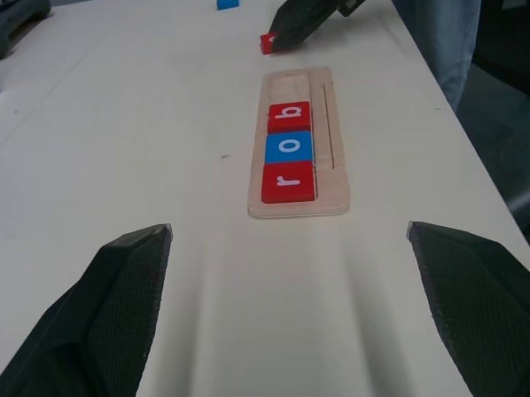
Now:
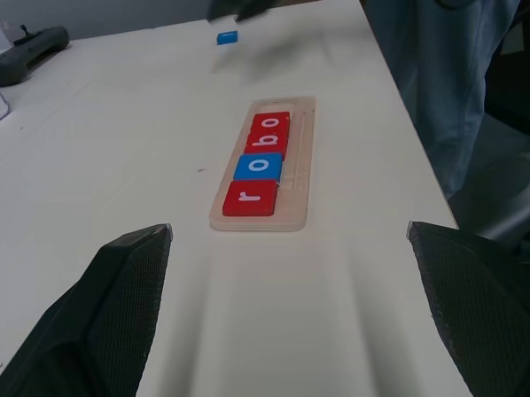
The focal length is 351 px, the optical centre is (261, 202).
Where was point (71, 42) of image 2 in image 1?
[53, 8]
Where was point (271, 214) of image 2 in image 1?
[314, 198]
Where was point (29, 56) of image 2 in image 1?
[10, 27]
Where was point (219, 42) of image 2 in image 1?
[219, 8]
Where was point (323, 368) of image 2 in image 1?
[392, 358]
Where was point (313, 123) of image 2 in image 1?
[337, 97]
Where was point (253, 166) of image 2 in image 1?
[283, 147]
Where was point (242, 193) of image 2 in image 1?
[279, 177]
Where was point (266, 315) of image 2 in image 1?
[324, 306]
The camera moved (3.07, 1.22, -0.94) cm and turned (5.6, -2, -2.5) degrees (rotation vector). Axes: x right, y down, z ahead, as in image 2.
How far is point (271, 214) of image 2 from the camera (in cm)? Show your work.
Same point in image 1: (314, 198)
Lens distortion: small
Corrected for the turn = (314, 198) rotated by (-5.6, 2, 2.5) degrees = (326, 235)
Disparity in x = 326 − 271 = 55 px
Pixels from centre = 326 − 261 = 65 px
Depth = (focal length × move right − pixels from centre × move ahead) ÷ disparity = (351 × 3.07 − 65 × (-0.94)) ÷ 55 = (1077.57 − (-61.1)) ÷ 55 = 1138.67 ÷ 55 = 20.7 cm
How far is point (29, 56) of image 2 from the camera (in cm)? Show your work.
Same point in image 1: (10, 27)
Lens distortion: too large to triangulate
Depth by eye ≈ 54.1 cm
